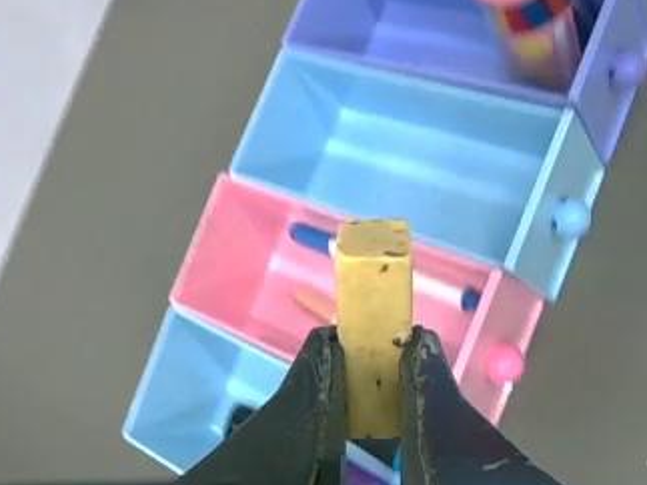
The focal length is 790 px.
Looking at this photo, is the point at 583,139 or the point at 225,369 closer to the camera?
the point at 583,139

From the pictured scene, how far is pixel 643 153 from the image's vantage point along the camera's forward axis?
15.05 inches

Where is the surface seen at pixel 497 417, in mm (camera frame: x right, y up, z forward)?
(87, -87, 385)

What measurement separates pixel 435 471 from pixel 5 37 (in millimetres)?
566

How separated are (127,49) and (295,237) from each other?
23.4 centimetres

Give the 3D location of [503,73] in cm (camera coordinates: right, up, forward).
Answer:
(10.0, 9.4, 42.9)

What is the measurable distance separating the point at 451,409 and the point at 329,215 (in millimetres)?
291

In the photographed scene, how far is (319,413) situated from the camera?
101mm

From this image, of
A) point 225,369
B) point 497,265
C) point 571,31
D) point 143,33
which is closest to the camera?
point 497,265

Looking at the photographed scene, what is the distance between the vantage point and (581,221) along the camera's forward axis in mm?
351

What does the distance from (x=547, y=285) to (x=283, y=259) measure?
162mm

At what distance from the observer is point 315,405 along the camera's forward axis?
103mm

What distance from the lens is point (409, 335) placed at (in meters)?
0.129

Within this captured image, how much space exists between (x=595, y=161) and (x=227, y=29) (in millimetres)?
285

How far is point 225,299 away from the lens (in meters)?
0.451

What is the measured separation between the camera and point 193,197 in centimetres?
52.7

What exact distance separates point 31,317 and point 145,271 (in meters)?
0.110

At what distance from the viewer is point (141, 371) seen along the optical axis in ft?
1.687

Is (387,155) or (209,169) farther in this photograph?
(209,169)

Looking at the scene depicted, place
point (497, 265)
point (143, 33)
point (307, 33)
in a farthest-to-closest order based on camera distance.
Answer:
1. point (143, 33)
2. point (307, 33)
3. point (497, 265)

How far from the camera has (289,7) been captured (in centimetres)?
52.4

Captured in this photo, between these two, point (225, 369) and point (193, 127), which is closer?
point (225, 369)

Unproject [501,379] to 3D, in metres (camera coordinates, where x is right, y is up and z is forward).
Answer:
(0.082, -0.063, 0.355)
